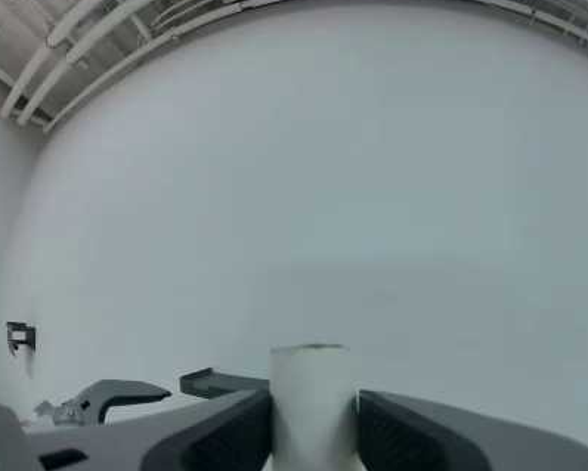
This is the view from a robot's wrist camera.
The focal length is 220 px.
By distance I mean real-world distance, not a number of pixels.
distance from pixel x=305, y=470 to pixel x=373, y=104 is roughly 0.599 metres
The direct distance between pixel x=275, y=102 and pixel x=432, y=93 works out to 0.378 metres.
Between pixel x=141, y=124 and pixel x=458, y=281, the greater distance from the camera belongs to pixel x=141, y=124.
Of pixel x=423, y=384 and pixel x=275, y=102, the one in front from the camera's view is pixel x=423, y=384.
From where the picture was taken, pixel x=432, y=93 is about 0.447 metres away.
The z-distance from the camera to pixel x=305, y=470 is 0.071 metres.
